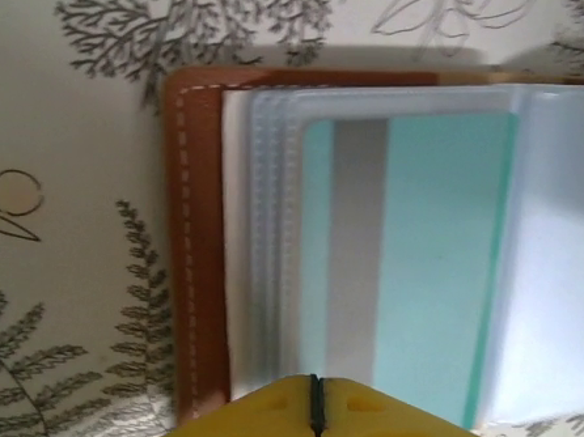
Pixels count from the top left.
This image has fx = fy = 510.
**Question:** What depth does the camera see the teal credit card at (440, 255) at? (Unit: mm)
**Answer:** Its depth is about 111 mm.

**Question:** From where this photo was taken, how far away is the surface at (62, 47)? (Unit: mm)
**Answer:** I'd say 75 mm.

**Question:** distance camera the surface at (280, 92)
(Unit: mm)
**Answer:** I'd say 87 mm.

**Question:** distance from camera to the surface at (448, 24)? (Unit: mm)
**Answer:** 110 mm or so.

